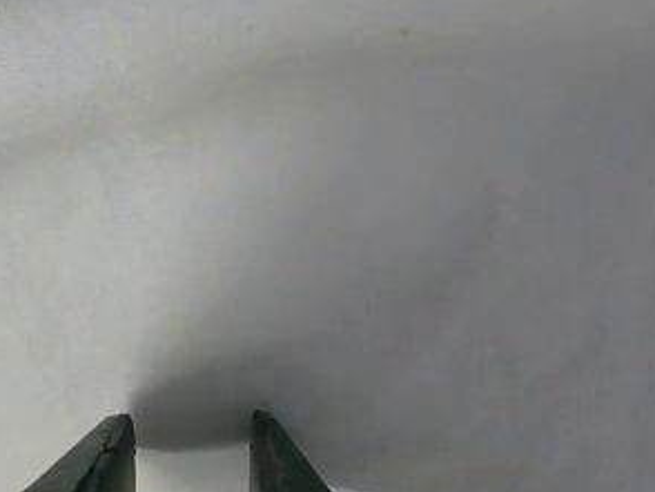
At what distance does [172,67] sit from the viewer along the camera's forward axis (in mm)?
116

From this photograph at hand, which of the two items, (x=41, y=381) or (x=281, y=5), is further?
(x=41, y=381)

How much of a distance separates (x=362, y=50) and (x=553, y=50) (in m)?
0.02

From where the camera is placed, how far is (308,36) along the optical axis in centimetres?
11.4

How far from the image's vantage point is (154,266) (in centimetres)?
13.3

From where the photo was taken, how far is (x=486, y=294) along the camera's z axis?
12.8 centimetres

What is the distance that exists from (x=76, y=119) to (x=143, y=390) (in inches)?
1.94

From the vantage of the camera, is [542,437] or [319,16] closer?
[319,16]

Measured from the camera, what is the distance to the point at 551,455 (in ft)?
0.47

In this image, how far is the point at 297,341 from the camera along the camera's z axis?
0.448 feet

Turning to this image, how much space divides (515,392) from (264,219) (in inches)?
1.88

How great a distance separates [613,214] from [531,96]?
0.068 feet

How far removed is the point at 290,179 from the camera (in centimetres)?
12.4

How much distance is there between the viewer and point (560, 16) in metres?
0.11

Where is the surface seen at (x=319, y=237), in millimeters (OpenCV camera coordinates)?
(-1, -1, 127)

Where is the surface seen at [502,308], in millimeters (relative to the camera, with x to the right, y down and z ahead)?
(25, 9, 129)

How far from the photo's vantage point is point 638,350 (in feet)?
0.43

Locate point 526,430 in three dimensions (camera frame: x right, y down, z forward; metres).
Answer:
(0.031, 0.029, 0.141)

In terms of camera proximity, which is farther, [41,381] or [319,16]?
[41,381]

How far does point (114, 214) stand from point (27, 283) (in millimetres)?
21

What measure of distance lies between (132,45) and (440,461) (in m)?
0.08
